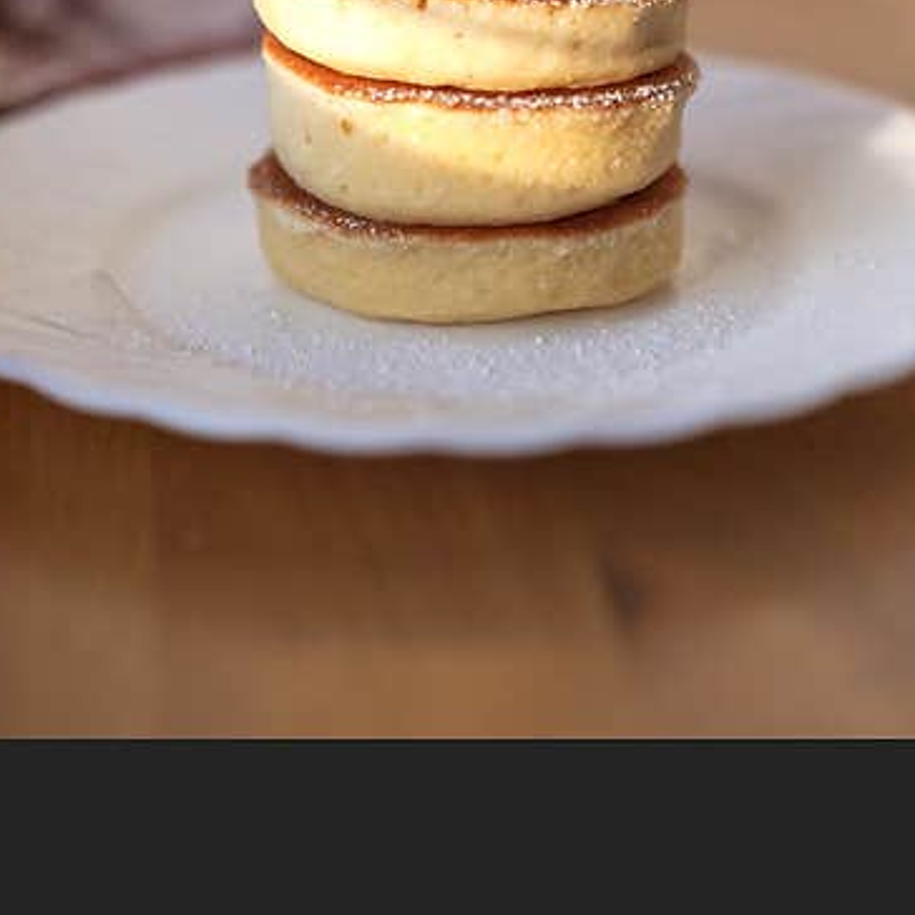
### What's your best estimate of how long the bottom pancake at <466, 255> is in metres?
About 0.071 m, I think.

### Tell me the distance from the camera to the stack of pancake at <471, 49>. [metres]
About 0.623 m from the camera.

